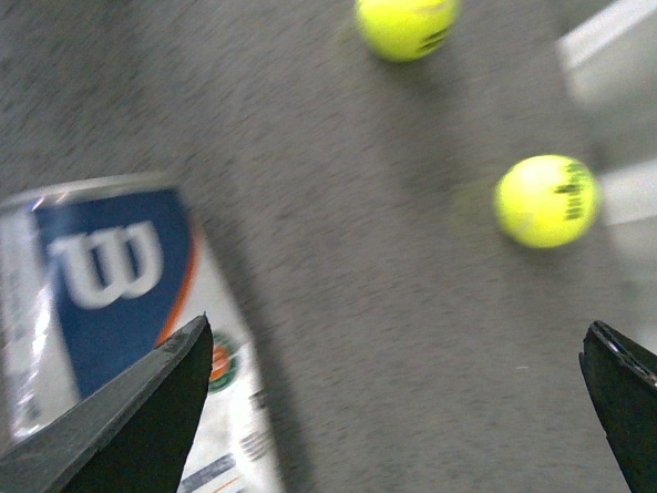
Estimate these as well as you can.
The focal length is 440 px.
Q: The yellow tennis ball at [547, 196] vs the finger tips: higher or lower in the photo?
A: higher
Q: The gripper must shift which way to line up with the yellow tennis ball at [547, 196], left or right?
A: right
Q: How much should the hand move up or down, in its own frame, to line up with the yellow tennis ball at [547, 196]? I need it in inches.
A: down: 2.5 inches
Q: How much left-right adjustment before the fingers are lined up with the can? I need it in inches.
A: left: 4.5 inches
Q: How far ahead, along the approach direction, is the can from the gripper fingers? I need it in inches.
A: about 3.1 inches
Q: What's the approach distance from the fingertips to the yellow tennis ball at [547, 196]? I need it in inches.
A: about 8.1 inches
